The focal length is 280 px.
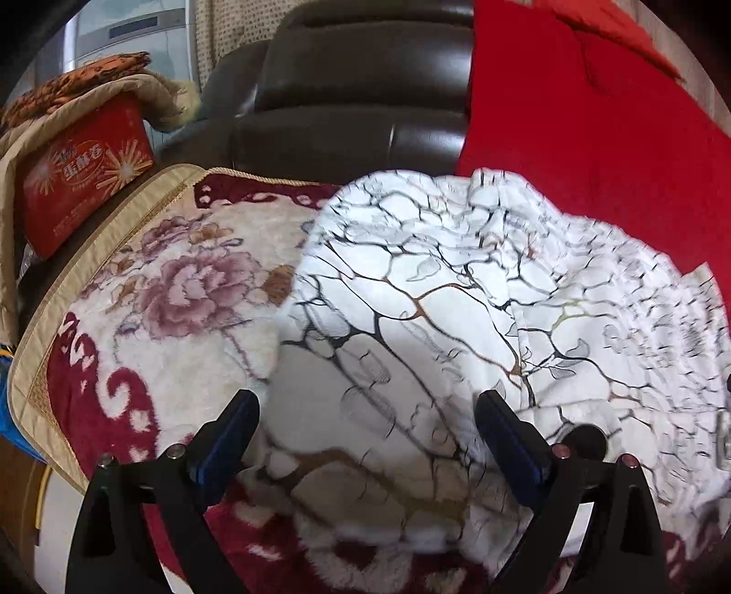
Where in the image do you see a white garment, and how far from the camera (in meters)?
(434,320), 0.132 meters

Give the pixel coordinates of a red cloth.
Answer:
(594, 137)

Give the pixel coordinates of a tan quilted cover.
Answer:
[69,105]

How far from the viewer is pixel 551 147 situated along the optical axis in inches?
12.11

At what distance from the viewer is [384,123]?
376mm

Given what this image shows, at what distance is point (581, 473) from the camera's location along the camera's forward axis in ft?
0.160

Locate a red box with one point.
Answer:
[87,178]

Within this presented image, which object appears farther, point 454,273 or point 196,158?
point 196,158

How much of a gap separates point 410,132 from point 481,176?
21.6 cm

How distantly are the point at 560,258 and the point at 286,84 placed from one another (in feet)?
2.005

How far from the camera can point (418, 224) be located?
0.727ft

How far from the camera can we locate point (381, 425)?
0.098 metres

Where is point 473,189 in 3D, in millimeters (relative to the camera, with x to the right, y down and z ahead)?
(98, -113, 221)

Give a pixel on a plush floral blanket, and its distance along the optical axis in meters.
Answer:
[183,283], 0.238 meters

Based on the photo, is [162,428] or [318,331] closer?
[318,331]

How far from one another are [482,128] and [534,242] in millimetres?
273

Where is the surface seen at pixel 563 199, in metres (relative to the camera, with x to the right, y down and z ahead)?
(0.307, -0.178, 0.325)

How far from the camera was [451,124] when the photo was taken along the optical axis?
349 millimetres

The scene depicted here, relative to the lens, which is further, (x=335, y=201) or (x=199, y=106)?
(x=199, y=106)

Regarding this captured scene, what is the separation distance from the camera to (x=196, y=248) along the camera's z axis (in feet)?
0.945

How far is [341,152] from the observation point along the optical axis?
0.406 m

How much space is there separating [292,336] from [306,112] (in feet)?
1.665
